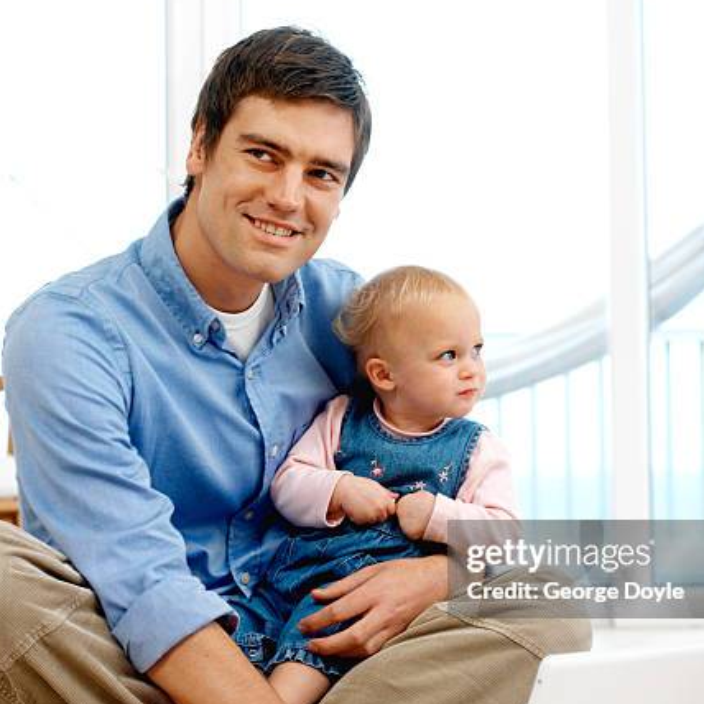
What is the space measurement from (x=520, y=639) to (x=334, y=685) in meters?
0.18

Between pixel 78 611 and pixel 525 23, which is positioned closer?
pixel 78 611

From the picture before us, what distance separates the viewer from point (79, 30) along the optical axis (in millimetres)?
4576

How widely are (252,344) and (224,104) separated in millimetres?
238

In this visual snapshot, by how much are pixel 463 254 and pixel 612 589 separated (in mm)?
1339

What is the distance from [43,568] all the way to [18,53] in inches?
136

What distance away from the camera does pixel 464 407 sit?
160cm

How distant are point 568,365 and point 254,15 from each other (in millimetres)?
1224

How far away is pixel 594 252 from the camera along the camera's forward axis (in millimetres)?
4098

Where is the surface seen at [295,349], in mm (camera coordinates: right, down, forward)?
(-58, -2, 1640)

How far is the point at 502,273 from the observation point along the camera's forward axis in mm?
4324

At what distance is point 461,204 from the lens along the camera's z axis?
4338 mm

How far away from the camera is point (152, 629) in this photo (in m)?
1.34

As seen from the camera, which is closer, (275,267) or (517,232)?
(275,267)

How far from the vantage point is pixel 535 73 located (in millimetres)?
4210

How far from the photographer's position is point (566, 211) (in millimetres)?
4321

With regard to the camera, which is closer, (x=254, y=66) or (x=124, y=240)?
(x=254, y=66)

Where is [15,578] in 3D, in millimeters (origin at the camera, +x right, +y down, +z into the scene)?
(-282, 189, 1338)

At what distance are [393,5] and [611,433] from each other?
1289 mm

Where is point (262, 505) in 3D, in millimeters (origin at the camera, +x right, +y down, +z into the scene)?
(-89, 153, 1594)

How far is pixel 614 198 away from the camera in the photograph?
3875 millimetres
